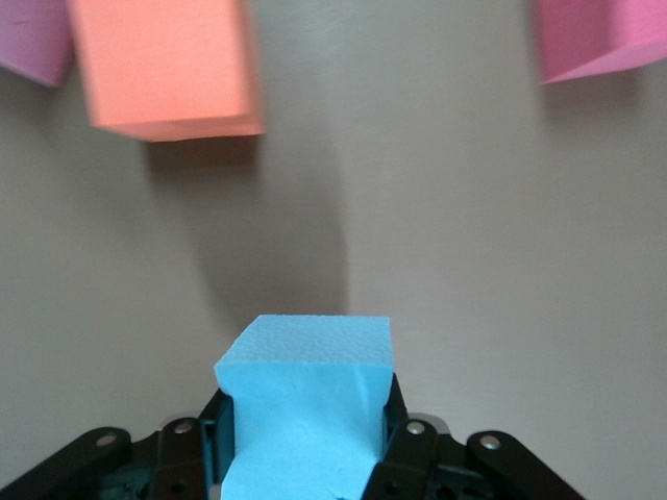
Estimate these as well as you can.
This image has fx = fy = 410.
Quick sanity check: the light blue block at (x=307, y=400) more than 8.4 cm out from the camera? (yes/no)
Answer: Yes.
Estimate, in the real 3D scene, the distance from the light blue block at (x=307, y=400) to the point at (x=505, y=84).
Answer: Around 19.7 cm.
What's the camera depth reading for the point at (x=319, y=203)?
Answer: Around 22.7 cm.
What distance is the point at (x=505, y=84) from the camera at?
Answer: Around 22.2 cm.
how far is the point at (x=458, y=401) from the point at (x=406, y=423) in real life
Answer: Around 14.7 cm.
